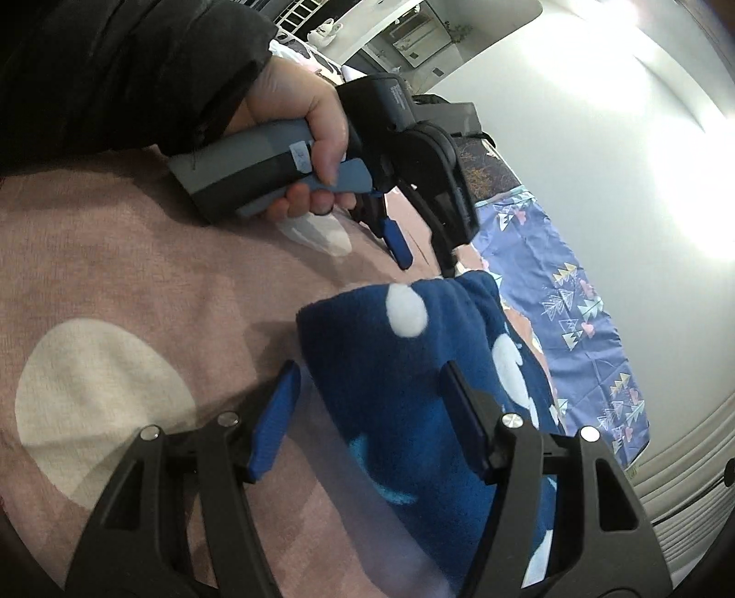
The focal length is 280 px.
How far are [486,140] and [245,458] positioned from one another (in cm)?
156.9

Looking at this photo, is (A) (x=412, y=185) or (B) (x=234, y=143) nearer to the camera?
(B) (x=234, y=143)

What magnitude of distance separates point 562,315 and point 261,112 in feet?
3.955

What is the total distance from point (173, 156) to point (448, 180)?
5.82 inches

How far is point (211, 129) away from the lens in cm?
10.6

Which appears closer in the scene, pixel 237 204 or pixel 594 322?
pixel 237 204

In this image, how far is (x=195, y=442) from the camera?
62 mm

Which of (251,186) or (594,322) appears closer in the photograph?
(251,186)

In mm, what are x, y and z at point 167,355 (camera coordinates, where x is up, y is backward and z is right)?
(-24, -85, -76)

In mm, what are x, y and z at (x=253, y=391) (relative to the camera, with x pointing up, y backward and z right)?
(-41, -105, -47)

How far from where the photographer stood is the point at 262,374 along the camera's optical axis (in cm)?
11.3

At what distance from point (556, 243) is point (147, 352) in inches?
52.81

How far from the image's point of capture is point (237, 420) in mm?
72

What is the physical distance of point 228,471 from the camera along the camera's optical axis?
0.053m

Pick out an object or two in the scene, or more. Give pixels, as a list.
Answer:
- white wall (597, 138)

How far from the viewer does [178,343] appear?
0.091 metres

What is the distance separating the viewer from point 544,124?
1151 mm

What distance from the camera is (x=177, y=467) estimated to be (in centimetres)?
5.4
